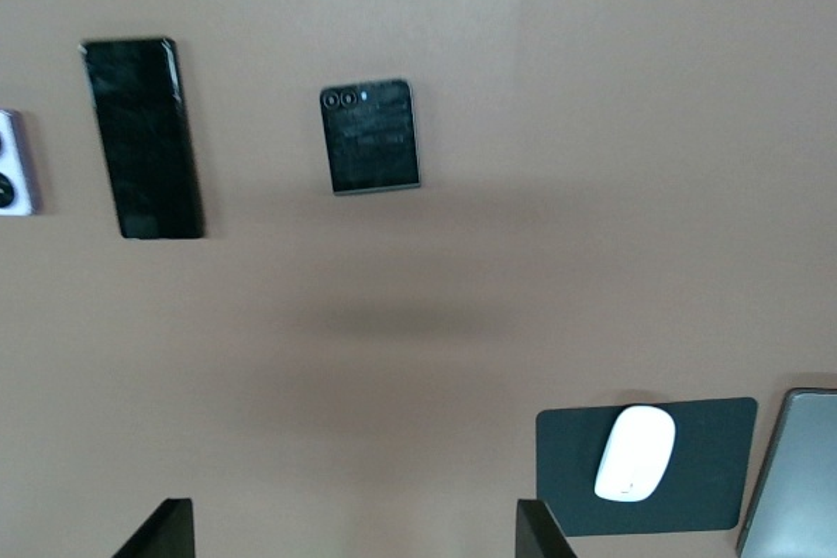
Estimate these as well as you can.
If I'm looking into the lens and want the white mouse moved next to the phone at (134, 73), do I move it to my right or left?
Right.
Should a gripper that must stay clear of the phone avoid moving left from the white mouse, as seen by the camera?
Yes.
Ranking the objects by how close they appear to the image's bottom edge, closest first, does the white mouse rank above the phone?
Yes.
